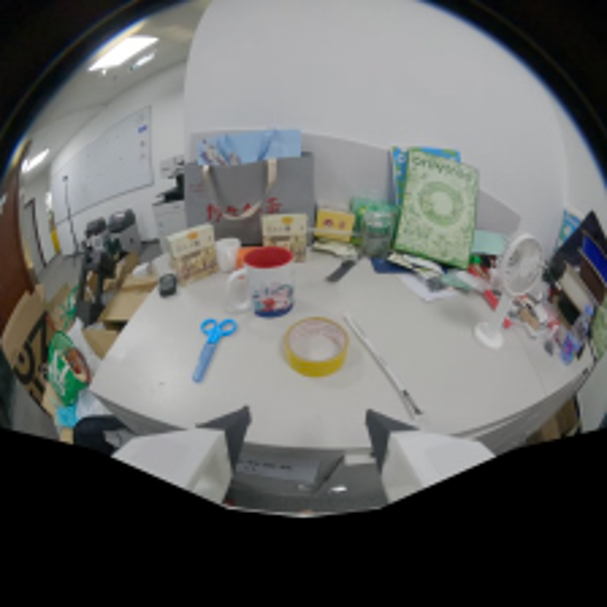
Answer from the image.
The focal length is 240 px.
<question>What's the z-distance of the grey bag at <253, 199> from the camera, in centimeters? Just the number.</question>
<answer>49.0</answer>
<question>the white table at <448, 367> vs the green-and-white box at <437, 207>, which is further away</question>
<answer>green-and-white box</answer>
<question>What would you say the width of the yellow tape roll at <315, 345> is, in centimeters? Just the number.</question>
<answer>8.5</answer>
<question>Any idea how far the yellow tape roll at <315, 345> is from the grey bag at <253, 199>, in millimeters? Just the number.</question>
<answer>358</answer>
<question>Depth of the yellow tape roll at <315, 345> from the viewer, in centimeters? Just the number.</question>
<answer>34.4</answer>
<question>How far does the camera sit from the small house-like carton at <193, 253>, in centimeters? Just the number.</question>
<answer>45.1</answer>
